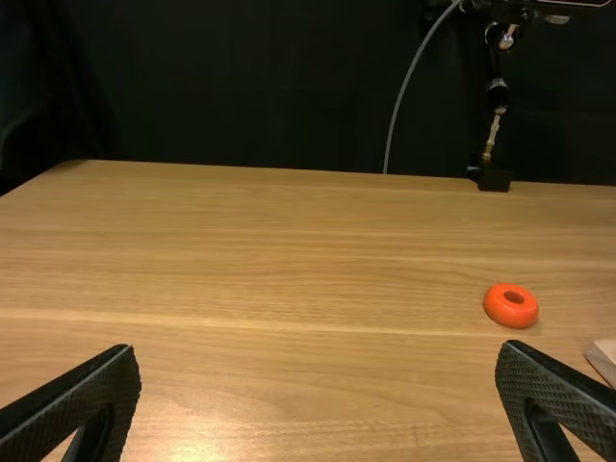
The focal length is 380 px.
What's the camera's distance to pixel (360, 354)? A rough figure will do.
11 in
Work out how far pixel (517, 233) is from the camera's viewpoint. A rough figure will do.
18 in
Depth of pixel (212, 320) from the viewer? A rough figure will do.
12 in
